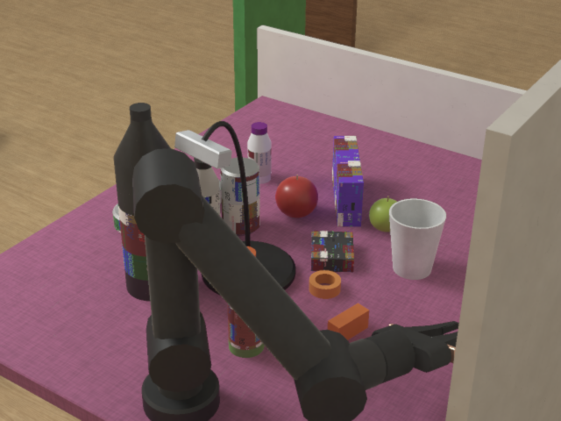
the block at (350,321) observed depth - 4 feet
the cup at (415,241) distance from lens - 5 feet
the point at (330,238) distance to camera - 5 feet
the point at (191,365) vs the box at (332,251) farther - the box at (332,251)
3D dist the point at (360,73) to the cup at (415,241) - 2 feet
the point at (360,73) camera range - 6 feet
